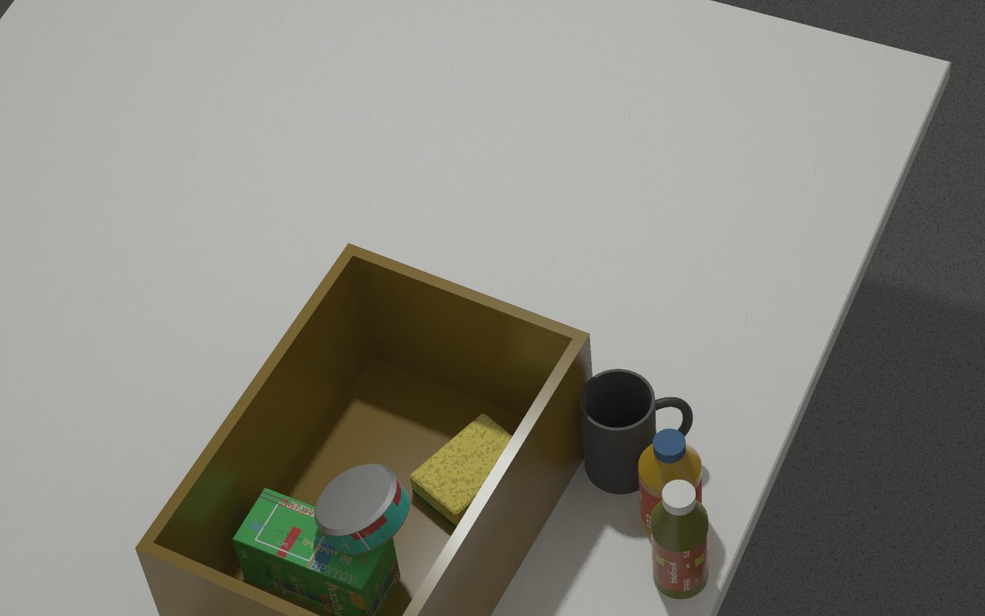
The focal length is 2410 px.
Estimate depth: the sponge at (460, 469). Measure in meters. Round it.
2.3 metres.
Estimate depth: the bottle at (679, 542). Measure in meters. Round it.
2.2 metres.
Estimate depth: the mug at (617, 410). Measure in meters. Round it.
2.3 metres.
Estimate depth: the box at (309, 560). Measure in meters. Round it.
2.2 metres.
Estimate depth: point (449, 458). Measure in meters. Round it.
2.3 metres.
